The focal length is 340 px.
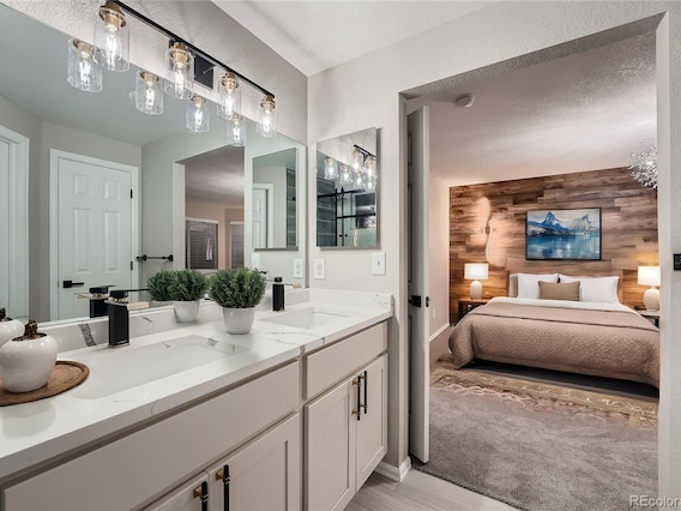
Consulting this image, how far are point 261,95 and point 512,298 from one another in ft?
14.8

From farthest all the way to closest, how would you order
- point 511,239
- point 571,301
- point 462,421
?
point 511,239 > point 571,301 > point 462,421

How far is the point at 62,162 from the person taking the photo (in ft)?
3.79

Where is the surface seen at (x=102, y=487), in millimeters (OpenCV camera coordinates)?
(-478, 465, 656)

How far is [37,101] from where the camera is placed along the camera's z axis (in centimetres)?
108

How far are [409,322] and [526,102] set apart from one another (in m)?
2.02

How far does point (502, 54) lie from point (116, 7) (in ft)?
5.24

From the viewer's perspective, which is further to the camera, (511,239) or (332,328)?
(511,239)

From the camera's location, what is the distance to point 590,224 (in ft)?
16.0

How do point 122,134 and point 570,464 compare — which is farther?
point 570,464

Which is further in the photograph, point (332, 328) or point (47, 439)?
point (332, 328)

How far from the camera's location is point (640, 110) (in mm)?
2908

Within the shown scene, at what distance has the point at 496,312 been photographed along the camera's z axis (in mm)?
3992

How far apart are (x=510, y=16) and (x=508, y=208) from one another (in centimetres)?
422

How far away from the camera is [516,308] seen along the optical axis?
417cm

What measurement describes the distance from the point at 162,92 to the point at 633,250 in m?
5.71

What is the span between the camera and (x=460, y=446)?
2206 millimetres

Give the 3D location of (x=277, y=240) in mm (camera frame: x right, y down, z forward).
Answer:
(-399, -93, 2113)

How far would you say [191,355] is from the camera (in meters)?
1.25

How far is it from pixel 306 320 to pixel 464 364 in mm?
2435

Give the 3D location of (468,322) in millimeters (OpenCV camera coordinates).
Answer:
(1387, 729, 3787)

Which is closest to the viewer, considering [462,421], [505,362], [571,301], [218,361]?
[218,361]

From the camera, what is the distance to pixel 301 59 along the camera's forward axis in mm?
2047
